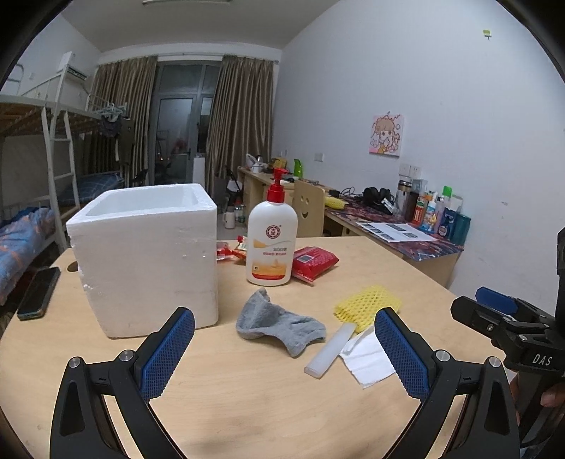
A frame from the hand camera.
### Looking at this photo, what's the depth of the folded white tissue? Write 'none' for anything that's not in the picture.
236mm from the camera.

### Where in the image do you see a grey sock, and how far from the camera (in mm)? Write 'none' for anything that's not in the picture.
x=279, y=323, 275mm

### At which pixel can you see the white pump bottle, and how far away, in mm? Write 'none' for anything that's not in the picture.
x=272, y=240, 340mm

